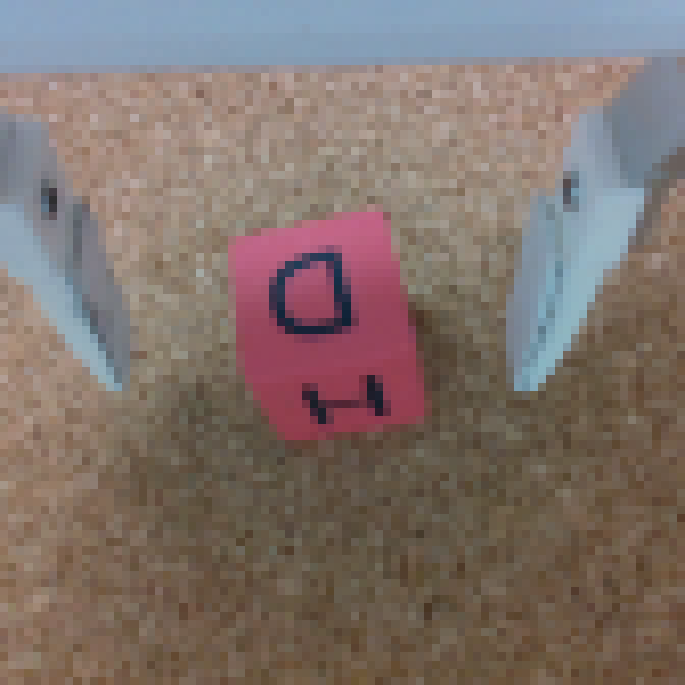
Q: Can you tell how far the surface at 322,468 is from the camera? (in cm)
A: 18.8 cm.
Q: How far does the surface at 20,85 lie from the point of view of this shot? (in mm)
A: 255 mm.
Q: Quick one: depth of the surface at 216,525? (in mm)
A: 186 mm.
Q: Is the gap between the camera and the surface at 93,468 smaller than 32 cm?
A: Yes.
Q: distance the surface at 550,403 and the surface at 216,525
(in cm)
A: 7.7 cm.
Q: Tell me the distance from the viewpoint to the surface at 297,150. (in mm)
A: 230 mm.
